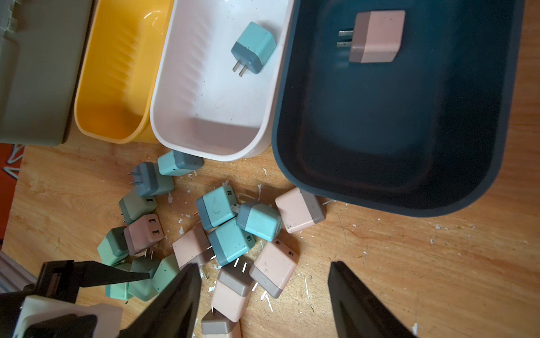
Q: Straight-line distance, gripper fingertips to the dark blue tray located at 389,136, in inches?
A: Roughly 8 in.
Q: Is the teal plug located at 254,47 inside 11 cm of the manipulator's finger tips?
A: No.
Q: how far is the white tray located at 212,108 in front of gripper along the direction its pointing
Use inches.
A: Roughly 9 in.
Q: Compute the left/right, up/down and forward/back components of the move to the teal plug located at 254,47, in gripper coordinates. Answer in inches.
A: Left: 1 in, up: 4 in, forward: 8 in.
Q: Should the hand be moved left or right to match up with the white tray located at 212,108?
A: Left.
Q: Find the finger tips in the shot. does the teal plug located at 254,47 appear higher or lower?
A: Higher.
